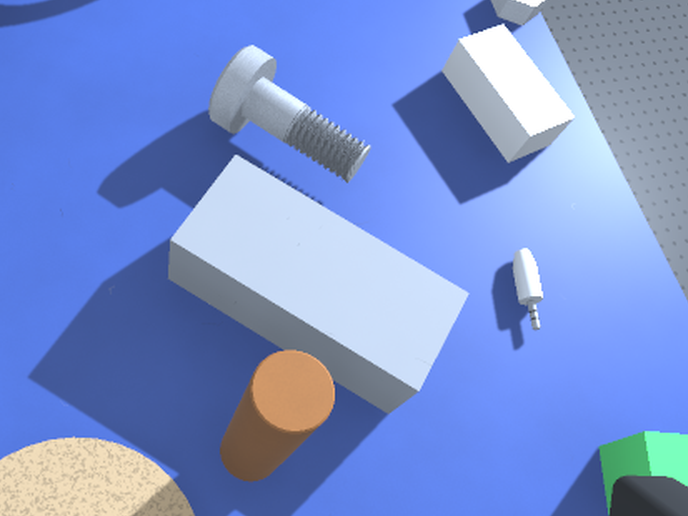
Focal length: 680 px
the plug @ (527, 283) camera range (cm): 32
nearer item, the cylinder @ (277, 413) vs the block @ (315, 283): cylinder
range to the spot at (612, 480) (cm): 29
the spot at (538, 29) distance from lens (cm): 42
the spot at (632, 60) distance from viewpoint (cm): 157
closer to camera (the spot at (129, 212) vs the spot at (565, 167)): spot at (129, 212)
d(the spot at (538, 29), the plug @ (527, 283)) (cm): 17
